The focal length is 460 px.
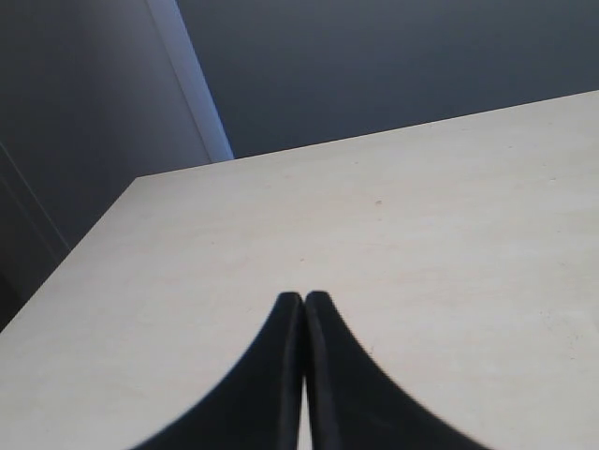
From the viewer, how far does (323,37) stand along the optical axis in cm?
90.7

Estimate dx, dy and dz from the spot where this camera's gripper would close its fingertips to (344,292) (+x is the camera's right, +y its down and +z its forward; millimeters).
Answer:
(40, 47, 293)

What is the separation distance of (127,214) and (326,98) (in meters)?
0.496

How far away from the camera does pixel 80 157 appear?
1.118 m

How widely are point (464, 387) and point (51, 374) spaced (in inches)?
13.84

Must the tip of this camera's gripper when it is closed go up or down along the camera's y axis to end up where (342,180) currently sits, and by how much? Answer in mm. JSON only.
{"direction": "up", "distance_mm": 62}

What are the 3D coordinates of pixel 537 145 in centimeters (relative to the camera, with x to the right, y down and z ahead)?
(28.3, -6.9, 54.8)

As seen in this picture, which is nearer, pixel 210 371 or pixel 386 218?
pixel 210 371

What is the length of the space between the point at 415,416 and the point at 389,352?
11.52 inches

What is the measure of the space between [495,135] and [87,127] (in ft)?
2.906

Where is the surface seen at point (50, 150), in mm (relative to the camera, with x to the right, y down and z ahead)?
(-599, -130, 1124)

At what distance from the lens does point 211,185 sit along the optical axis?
26.92 inches

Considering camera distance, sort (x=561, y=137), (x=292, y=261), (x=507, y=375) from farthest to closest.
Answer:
1. (x=561, y=137)
2. (x=292, y=261)
3. (x=507, y=375)

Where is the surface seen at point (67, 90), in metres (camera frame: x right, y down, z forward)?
(-0.512, -0.253, 1.036)

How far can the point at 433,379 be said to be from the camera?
316 millimetres

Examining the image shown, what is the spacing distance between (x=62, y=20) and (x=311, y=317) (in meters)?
1.061

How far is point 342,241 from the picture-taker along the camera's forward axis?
47.9 centimetres

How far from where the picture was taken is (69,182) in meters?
1.165

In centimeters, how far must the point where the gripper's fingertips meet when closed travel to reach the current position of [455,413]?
22.1

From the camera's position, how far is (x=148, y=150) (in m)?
1.093

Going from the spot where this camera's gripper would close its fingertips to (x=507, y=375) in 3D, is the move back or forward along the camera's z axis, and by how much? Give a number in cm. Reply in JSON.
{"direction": "forward", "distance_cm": 18.5}

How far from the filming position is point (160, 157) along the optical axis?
3.603 feet

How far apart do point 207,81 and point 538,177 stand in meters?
0.695

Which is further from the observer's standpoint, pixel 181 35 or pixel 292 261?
pixel 181 35

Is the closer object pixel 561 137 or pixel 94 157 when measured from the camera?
pixel 561 137

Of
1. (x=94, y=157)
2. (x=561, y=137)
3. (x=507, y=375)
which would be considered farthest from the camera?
(x=94, y=157)

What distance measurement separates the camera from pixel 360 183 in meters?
0.574
